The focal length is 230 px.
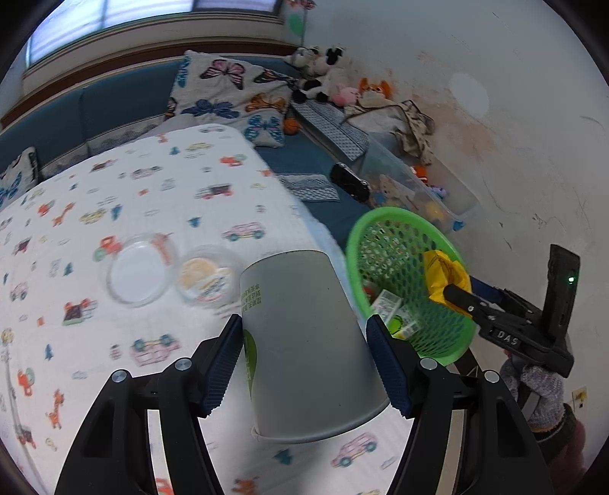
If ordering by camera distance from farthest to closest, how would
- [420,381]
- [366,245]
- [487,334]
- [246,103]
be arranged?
[246,103], [366,245], [487,334], [420,381]

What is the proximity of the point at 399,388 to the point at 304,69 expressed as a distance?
1.40 meters

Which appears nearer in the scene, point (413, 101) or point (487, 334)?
point (487, 334)

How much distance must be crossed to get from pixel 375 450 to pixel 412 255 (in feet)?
1.21

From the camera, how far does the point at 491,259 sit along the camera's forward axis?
72.5 centimetres

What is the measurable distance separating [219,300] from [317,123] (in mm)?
1044

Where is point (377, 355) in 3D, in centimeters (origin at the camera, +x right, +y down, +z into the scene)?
(3.3, 4.3, 9.5)

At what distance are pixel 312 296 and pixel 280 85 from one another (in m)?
1.20

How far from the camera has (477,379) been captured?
2.46 inches

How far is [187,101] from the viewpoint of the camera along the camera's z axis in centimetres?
74.6

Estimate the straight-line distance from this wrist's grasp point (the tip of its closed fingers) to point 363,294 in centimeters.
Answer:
15.8

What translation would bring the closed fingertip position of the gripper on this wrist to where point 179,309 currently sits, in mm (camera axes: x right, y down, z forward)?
(-127, 16, 82)

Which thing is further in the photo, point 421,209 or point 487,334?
point 421,209

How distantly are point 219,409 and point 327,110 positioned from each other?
1.17 metres

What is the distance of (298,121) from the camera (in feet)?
3.57

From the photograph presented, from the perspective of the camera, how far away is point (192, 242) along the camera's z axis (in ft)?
0.85

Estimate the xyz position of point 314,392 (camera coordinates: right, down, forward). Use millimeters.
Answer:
(4, 51, 79)

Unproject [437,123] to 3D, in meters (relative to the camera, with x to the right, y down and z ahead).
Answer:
(0.553, -0.560, 0.731)

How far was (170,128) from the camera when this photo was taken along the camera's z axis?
730 millimetres

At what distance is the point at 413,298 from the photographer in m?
0.48

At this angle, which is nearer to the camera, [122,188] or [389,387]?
[389,387]

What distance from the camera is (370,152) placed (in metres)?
0.77

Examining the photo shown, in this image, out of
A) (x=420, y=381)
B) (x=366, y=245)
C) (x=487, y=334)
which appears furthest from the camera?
(x=366, y=245)

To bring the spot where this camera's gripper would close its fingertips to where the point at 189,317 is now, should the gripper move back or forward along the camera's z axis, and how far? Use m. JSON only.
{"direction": "forward", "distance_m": 0.081}

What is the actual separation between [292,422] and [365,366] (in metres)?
0.04

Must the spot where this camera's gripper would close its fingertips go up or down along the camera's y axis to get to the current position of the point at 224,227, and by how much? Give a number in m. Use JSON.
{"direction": "up", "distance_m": 0.074}

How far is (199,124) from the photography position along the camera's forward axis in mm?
799
